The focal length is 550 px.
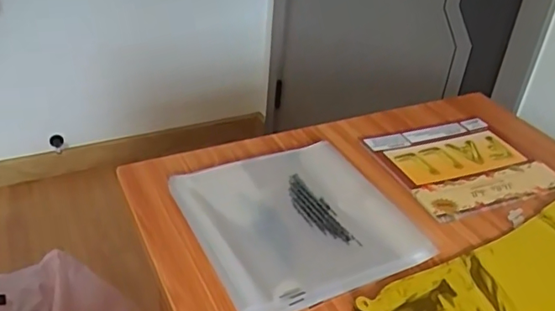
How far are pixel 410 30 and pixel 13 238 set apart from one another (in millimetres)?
1367

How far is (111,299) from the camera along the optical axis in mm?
1214

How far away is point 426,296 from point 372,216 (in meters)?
0.104

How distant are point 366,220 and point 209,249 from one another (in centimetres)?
16.1

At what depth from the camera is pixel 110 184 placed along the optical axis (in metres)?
1.736

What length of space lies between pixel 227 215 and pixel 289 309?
5.14 inches

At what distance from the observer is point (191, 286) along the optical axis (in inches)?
18.91

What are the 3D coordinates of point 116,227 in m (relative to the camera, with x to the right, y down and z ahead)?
(-0.502, 0.225, 1.688)

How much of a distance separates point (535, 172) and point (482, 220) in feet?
0.419

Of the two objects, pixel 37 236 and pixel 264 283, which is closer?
pixel 264 283

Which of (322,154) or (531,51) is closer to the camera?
(322,154)

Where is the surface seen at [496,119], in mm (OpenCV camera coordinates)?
(298, -49, 750)

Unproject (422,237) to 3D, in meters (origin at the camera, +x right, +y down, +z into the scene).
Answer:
(0.144, 0.082, 0.546)

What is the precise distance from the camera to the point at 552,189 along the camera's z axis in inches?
24.83

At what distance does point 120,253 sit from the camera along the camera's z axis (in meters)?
1.652

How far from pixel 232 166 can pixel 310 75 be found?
118.6cm

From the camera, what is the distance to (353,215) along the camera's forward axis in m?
0.563

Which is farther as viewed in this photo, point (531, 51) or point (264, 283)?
point (531, 51)

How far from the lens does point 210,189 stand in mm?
589

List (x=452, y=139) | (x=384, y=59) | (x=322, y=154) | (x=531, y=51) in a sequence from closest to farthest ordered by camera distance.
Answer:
(x=322, y=154) < (x=452, y=139) < (x=531, y=51) < (x=384, y=59)

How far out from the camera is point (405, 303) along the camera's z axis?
476 mm

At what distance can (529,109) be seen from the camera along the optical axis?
3.285 ft

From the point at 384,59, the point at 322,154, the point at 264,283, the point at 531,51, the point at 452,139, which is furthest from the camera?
the point at 384,59
